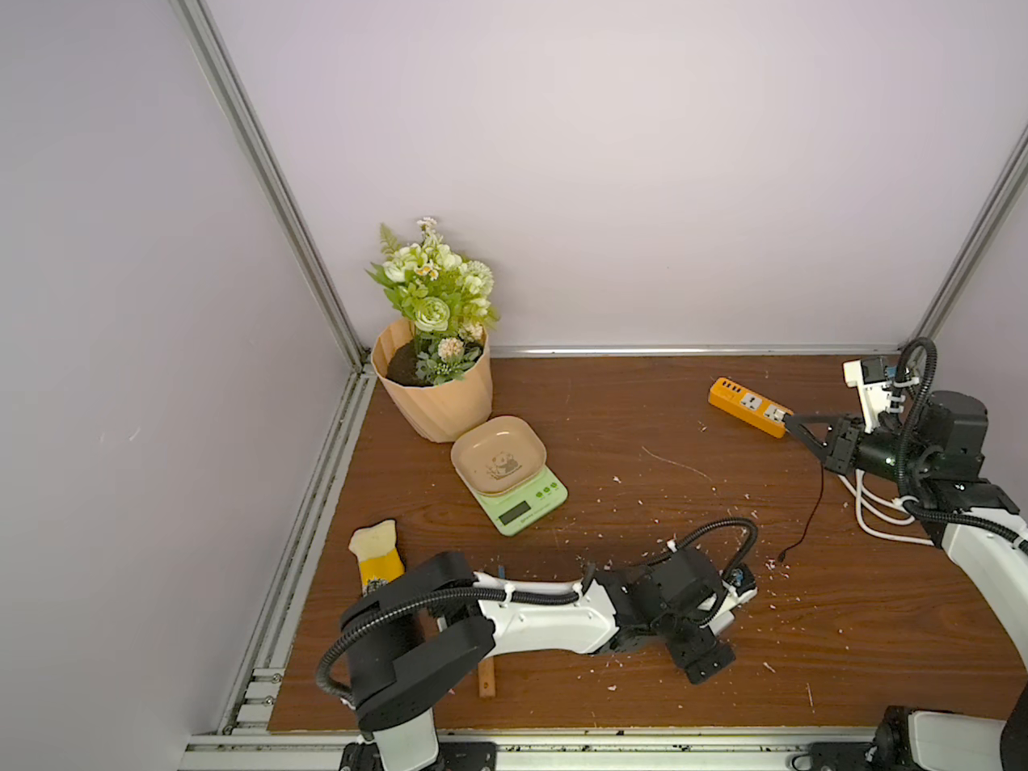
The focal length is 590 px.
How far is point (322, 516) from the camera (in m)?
1.029
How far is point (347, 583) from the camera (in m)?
0.925
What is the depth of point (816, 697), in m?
0.810
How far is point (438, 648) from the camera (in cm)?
45.3
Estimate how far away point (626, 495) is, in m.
1.018
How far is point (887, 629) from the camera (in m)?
0.876
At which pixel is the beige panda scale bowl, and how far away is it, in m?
(499, 453), 1.028 m
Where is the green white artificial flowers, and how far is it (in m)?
(446, 298), 0.940 m
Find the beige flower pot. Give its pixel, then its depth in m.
(461, 409), 0.992 m
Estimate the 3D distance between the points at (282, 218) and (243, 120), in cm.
16.2
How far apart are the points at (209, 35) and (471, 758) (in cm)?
101.7
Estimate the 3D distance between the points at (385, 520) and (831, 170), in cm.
92.8
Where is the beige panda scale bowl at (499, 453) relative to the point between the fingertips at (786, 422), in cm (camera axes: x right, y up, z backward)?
-43.0, -6.2, -23.5
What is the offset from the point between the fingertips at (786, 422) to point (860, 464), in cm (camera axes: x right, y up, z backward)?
6.7, -4.9, 7.4
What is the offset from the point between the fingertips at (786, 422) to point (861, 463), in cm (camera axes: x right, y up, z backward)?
6.8, -4.8, 7.4
